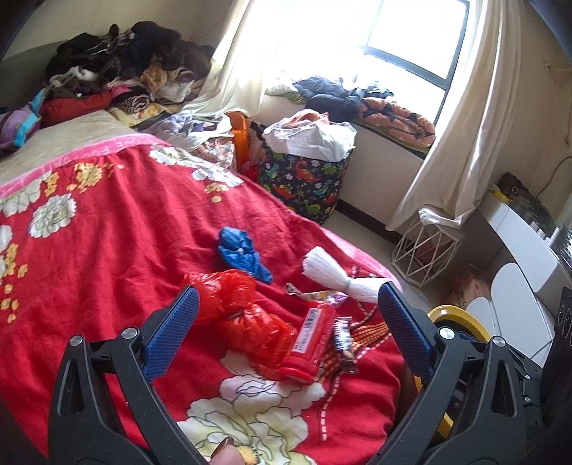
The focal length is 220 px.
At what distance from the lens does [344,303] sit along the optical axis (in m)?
0.28

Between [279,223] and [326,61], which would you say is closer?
[279,223]

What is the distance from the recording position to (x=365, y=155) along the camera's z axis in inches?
52.99

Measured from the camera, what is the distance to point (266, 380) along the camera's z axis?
0.17 m

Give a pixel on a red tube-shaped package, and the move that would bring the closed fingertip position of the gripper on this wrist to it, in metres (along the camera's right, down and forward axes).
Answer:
(310, 342), offset (0.024, 0.072, 0.055)

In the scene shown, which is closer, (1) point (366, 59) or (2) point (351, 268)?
(2) point (351, 268)

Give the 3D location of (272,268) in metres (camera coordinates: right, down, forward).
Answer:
(-0.018, 0.055, 0.292)

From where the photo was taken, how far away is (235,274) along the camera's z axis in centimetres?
20.8

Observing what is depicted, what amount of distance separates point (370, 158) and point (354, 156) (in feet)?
0.37

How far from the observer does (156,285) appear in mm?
204

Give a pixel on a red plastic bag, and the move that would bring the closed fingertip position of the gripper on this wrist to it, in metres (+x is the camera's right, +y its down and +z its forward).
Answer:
(246,318), offset (-0.035, 0.047, 0.054)

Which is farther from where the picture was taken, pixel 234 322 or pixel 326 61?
pixel 326 61

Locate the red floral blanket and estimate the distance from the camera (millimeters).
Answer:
(107, 229), 226 millimeters

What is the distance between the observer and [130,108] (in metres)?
1.00

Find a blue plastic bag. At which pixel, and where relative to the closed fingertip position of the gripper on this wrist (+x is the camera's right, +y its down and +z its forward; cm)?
[239, 252], offset (-5.7, -0.4, 13.7)

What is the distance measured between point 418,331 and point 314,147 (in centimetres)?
106.0

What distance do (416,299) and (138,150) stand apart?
4.712 ft

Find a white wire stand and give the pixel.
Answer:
(425, 250)

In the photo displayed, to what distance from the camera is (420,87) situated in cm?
143.8

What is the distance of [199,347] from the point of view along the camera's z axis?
0.554 ft

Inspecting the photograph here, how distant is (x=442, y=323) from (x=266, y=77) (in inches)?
67.97

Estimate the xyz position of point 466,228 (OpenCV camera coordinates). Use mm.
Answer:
(1177, 4, 1083)

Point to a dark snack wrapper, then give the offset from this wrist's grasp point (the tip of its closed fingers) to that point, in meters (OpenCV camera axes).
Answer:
[344,340], offset (0.061, 0.083, 0.072)
